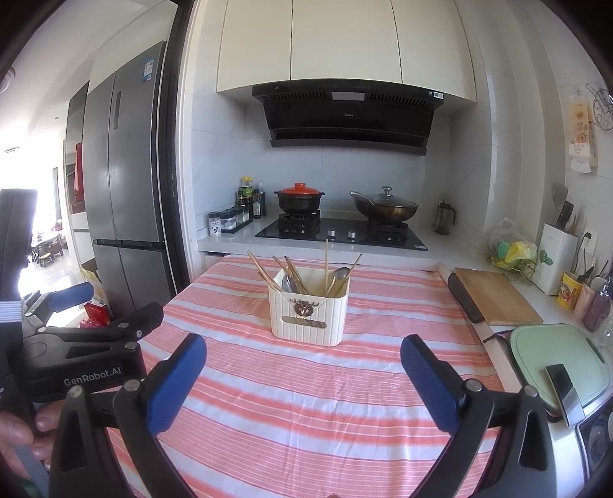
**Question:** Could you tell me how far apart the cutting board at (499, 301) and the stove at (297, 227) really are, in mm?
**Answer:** Roughly 912 millimeters

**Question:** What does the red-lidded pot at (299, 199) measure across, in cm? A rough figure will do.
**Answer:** Roughly 20 centimeters

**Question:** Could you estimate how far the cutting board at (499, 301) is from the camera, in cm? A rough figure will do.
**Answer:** Roughly 48 centimeters

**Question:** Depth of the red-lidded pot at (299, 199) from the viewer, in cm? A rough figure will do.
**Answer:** Roughly 109 centimeters

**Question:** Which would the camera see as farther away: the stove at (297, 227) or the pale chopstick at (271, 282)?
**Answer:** The stove

